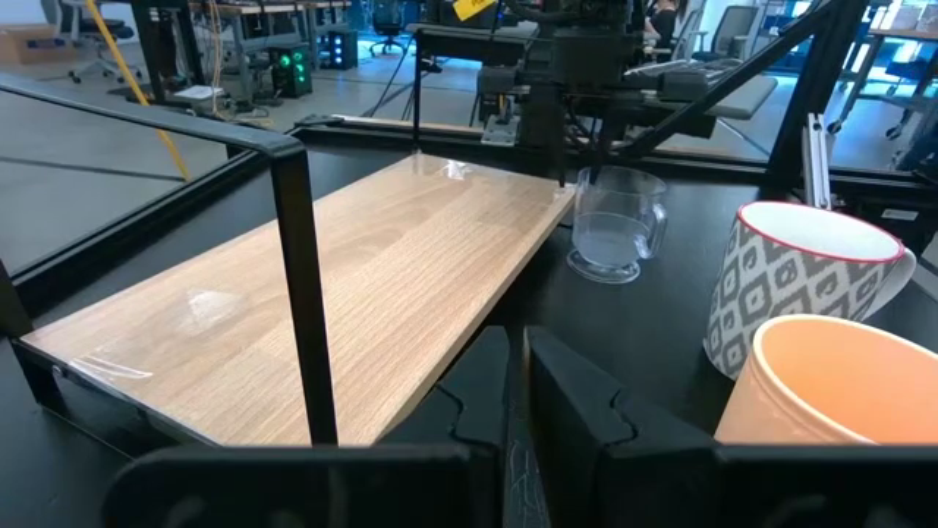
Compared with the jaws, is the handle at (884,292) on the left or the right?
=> right
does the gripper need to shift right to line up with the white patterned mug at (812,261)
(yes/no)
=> Yes.
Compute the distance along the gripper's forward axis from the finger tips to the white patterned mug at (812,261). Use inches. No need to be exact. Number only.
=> 5
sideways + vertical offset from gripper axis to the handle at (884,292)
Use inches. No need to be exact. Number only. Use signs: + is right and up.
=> (9, -2)
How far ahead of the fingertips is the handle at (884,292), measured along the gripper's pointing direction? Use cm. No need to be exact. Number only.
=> 16
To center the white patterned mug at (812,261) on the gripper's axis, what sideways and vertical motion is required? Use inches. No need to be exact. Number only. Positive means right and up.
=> (7, -1)
